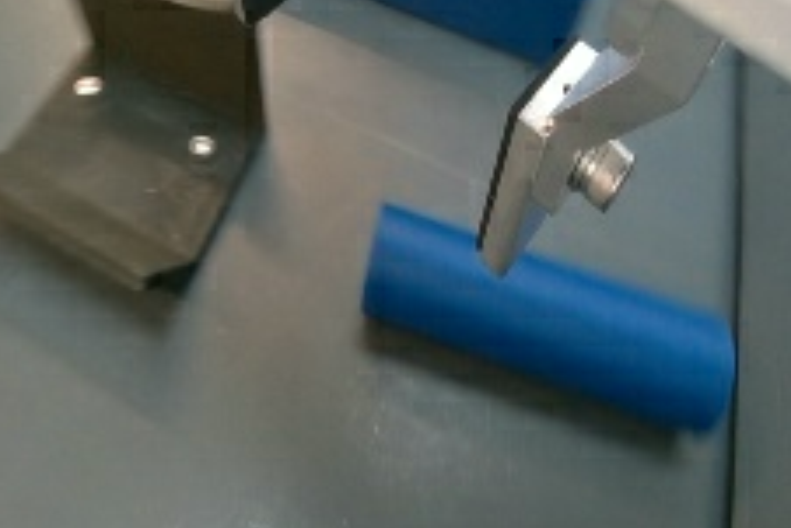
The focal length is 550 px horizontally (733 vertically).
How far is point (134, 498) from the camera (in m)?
0.22
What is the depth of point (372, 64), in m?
0.34
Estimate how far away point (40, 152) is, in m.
0.29
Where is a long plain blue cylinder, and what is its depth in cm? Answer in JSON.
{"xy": [659, 361], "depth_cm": 21.9}
